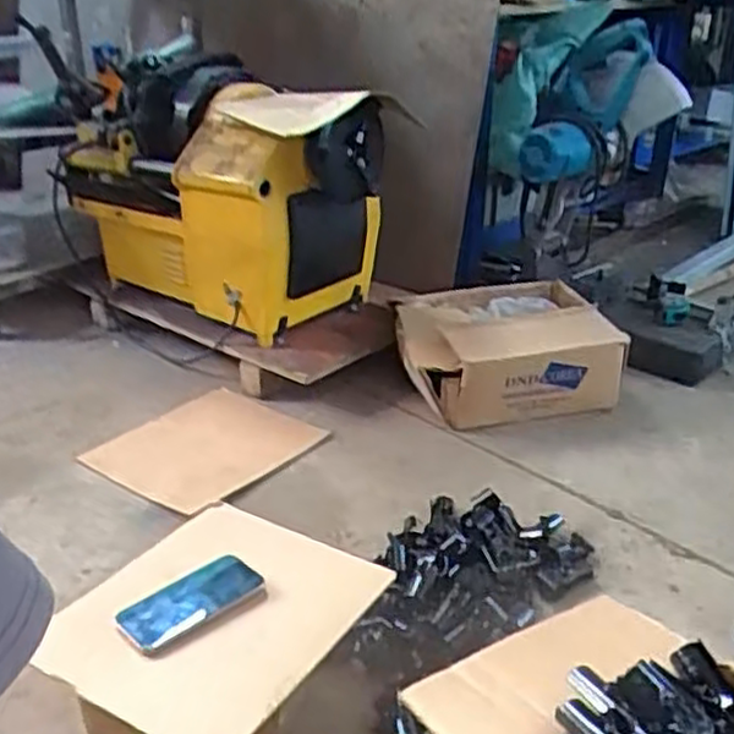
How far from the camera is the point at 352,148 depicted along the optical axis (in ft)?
4.830

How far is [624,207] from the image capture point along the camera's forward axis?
2458 mm

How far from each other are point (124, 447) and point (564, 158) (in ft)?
3.453

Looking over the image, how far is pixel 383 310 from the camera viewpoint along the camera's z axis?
1753 millimetres

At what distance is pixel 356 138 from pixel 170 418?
57.4 cm

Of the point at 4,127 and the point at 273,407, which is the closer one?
the point at 273,407

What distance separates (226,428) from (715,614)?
805 mm

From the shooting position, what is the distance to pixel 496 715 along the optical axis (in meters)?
0.734

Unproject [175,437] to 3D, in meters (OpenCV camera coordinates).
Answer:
(-0.316, 0.117, 1.428)

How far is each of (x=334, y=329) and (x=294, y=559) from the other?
2.542 feet

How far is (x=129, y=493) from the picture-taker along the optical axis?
1.287 metres

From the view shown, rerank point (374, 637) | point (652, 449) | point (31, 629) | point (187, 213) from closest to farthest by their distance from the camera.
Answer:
1. point (31, 629)
2. point (374, 637)
3. point (652, 449)
4. point (187, 213)

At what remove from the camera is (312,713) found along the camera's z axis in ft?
2.955

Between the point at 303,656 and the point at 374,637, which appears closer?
the point at 303,656

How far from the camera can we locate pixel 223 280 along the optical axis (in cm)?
158.6

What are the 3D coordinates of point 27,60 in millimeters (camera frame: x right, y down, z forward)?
(-1021, -922, 2658)

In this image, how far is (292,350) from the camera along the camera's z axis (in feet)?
5.122

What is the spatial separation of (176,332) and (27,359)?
1.002 feet

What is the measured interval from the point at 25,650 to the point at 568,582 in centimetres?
84.7

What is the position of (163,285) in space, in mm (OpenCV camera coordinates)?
(-402, -160, 1721)

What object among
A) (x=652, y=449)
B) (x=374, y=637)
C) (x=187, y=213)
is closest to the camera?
(x=374, y=637)

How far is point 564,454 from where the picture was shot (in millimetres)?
1415
